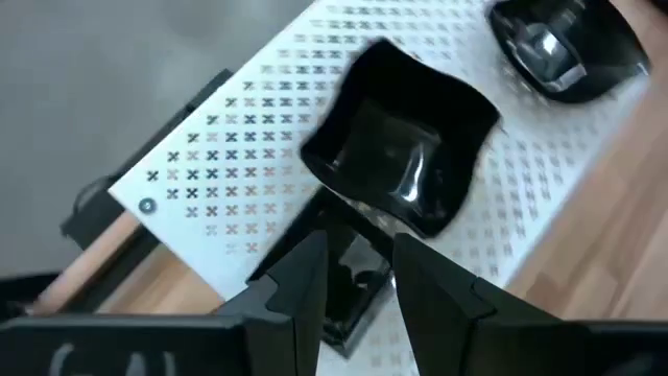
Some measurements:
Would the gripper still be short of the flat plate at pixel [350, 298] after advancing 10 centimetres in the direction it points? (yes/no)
no

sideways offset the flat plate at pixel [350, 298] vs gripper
0.2 centimetres to the left

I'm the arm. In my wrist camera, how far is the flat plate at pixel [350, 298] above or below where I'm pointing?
6.9 centimetres down

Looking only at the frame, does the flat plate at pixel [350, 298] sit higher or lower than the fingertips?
lower

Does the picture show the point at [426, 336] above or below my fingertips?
below

